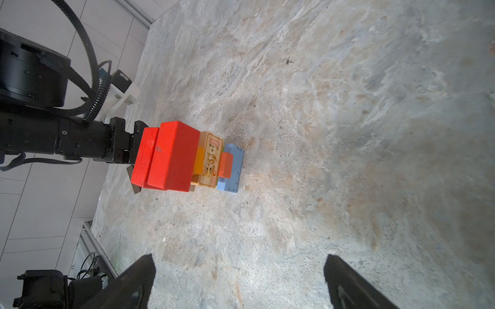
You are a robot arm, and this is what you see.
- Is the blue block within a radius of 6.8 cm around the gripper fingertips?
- no
